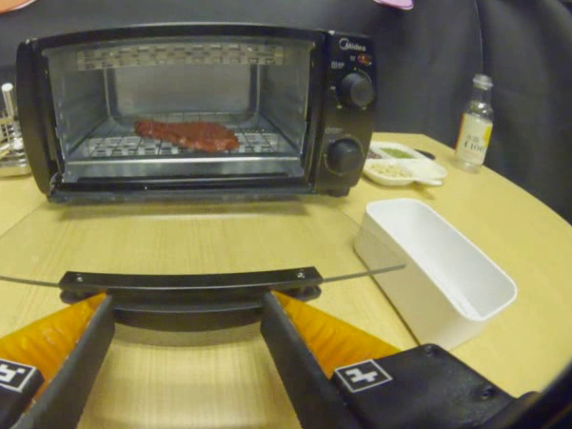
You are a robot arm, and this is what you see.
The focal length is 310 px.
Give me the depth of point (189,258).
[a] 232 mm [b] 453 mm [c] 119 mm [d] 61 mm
a
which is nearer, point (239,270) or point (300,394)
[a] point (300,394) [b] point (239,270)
a
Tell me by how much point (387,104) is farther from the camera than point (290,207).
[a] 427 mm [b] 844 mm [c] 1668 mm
a
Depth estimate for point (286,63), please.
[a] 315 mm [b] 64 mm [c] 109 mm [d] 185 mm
a
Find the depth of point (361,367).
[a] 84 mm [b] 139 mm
a
